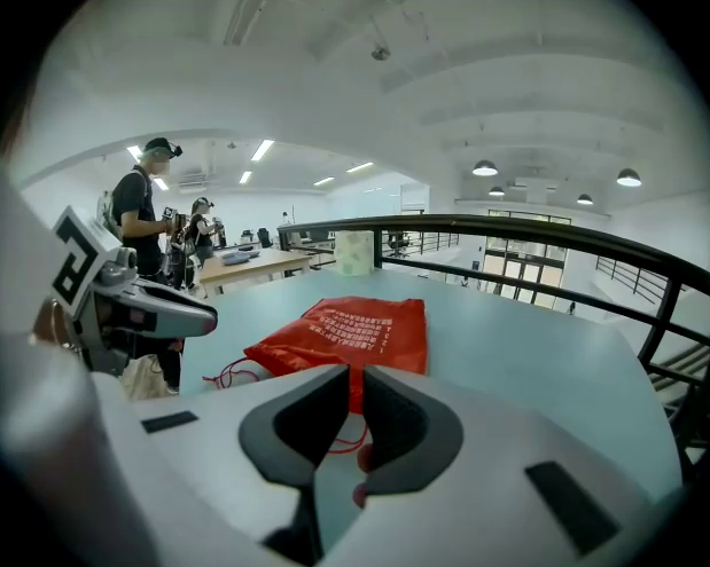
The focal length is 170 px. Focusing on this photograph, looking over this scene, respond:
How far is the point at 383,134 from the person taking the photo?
101.54 inches

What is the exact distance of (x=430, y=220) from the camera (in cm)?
68.2

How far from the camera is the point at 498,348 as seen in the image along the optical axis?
0.864ft

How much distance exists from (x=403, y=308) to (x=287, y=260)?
1046mm

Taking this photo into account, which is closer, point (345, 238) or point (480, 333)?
point (480, 333)

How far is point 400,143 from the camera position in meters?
2.925

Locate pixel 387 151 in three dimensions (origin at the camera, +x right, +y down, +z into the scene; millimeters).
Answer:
(619, -2553, 2817)

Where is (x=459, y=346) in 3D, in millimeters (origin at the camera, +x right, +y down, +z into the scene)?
(198, 121, 289)

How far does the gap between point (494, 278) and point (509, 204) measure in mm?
6190

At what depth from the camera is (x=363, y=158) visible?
2.599m

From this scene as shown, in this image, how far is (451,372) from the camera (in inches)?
9.19

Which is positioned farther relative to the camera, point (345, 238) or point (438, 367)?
point (345, 238)

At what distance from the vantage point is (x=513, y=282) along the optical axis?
515 millimetres

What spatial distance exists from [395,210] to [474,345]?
5.386m

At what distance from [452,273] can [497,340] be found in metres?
0.456

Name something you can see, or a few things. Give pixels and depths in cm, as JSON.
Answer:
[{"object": "dark railing", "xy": [508, 229], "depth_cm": 46.9}]

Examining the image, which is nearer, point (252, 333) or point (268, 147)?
point (252, 333)

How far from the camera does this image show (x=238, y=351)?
28.9 cm
